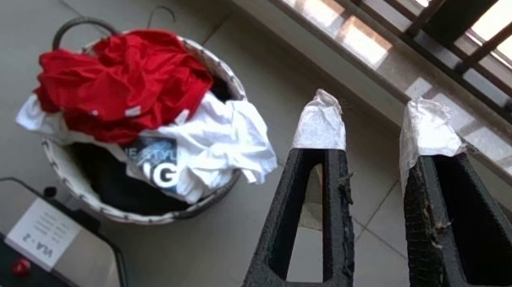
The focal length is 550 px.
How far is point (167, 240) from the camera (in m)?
1.297
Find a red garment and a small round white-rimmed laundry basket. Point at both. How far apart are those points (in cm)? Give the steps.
Red garment: at (118, 90), depth ~ 91.0 cm
Small round white-rimmed laundry basket: at (58, 154), depth ~ 98.5 cm
Gap across the image ~ 17.6 cm
Depth gap = 98.5 - 91.0 = 7.5 cm
Straight-line distance = sqrt(gap across the image**2 + depth gap**2) = sqrt(17.6**2 + 7.5**2) = 19.1 cm
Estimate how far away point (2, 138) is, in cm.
129.1
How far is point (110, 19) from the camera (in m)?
1.379
